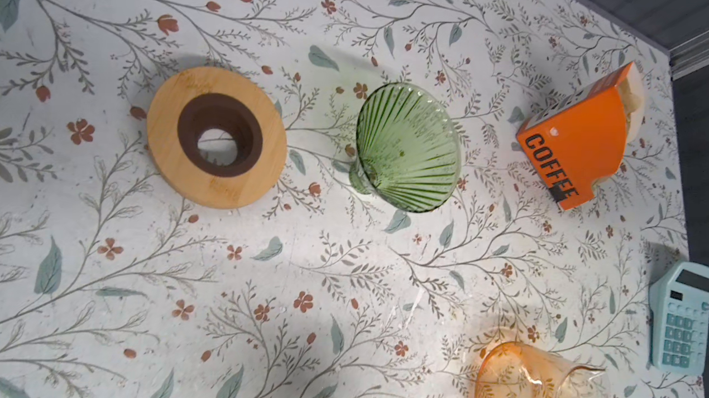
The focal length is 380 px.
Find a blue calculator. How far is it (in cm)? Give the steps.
Location: (681, 292)
Edges: (667, 369), (691, 262)
Apparent size = sqrt((691 - 667)**2 + (369 - 262)**2) = 110 px
Real size ~ 14.4 cm
Distance from the camera = focal length * real size / apparent size = 380 * 14.4 / 110 = 49.7 cm
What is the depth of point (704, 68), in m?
0.677
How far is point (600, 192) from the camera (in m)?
0.526
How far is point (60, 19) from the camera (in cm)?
26.6
